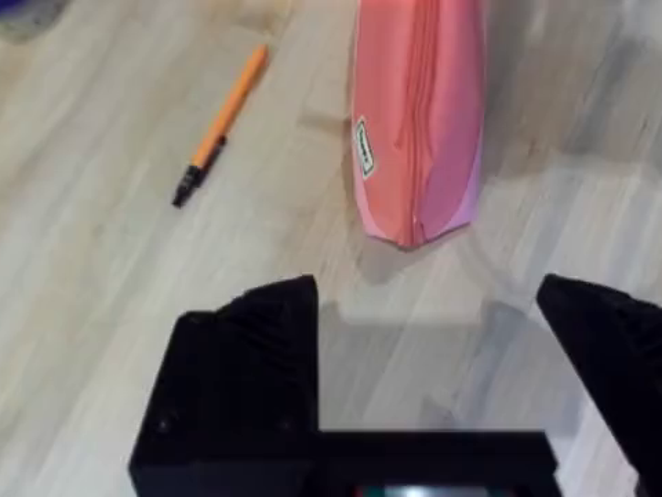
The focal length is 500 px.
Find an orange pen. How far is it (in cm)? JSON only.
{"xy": [222, 124], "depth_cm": 38.4}
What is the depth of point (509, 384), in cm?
32.1
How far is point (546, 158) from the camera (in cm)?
35.3
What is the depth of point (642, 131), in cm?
34.9
